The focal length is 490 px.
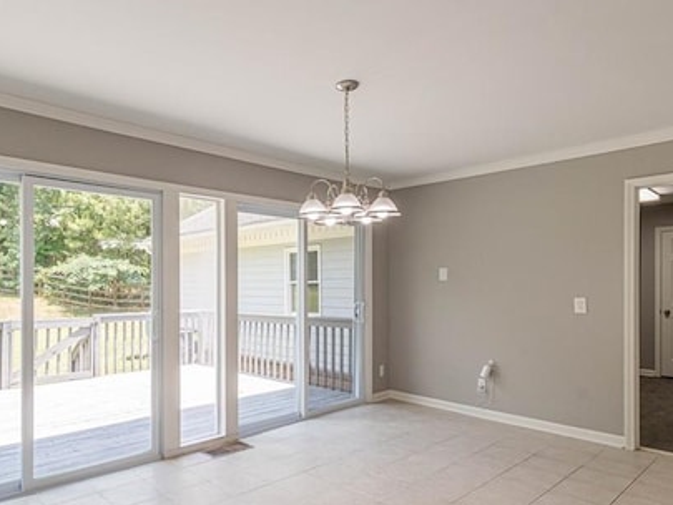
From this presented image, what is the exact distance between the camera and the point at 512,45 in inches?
106

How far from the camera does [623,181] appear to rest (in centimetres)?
443

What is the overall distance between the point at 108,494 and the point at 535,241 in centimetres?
424

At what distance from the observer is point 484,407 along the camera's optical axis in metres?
5.09

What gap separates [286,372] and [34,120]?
143 inches

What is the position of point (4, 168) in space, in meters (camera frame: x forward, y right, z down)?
(3.00, -2.15, -0.54)

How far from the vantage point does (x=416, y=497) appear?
3106mm

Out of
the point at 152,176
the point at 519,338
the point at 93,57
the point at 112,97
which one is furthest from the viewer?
the point at 519,338

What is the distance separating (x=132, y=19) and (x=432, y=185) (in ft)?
12.9

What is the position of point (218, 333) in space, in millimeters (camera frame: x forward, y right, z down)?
(4202, -1054, 720)

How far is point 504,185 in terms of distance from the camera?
5.11 meters

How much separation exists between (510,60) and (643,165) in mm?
2192

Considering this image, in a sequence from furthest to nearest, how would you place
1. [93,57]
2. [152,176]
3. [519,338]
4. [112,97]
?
1. [519,338]
2. [152,176]
3. [112,97]
4. [93,57]

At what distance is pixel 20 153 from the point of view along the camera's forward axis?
3.07 metres

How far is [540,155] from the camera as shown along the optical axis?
15.9ft

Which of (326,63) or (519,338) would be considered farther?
(519,338)

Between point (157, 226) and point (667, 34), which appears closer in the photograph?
point (667, 34)

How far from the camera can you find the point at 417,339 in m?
5.67

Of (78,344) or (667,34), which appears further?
(78,344)

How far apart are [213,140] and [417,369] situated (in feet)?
11.1

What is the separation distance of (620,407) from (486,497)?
1.86 m

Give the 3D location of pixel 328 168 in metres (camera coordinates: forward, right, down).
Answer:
(5.22, -0.11, -0.87)

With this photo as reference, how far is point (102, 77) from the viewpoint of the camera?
2.87 meters
